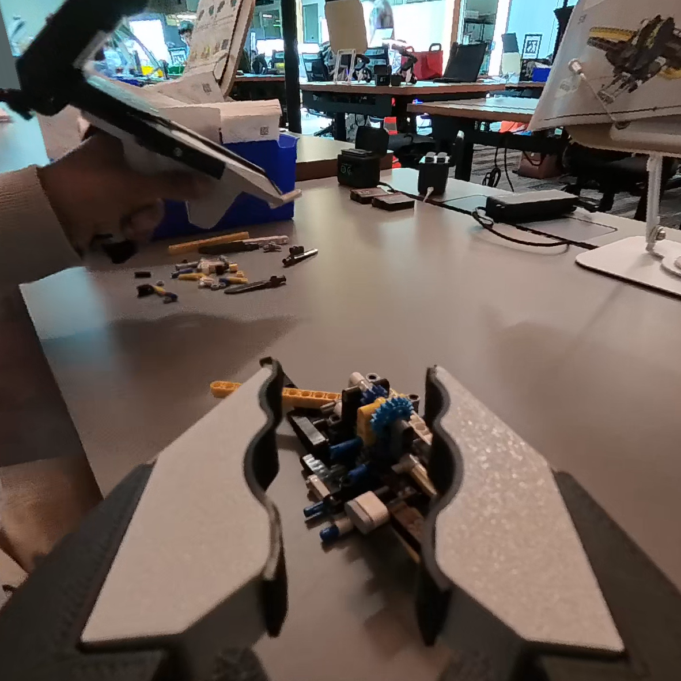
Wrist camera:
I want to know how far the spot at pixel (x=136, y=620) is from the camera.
0.06 m
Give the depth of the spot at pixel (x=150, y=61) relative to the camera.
4.61 m
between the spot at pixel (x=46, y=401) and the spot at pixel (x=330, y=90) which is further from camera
The spot at pixel (x=330, y=90)
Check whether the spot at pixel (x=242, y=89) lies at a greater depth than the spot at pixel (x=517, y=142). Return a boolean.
True
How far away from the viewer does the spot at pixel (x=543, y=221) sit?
0.69 m
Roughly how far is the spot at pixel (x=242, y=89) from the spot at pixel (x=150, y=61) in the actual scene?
0.88 m
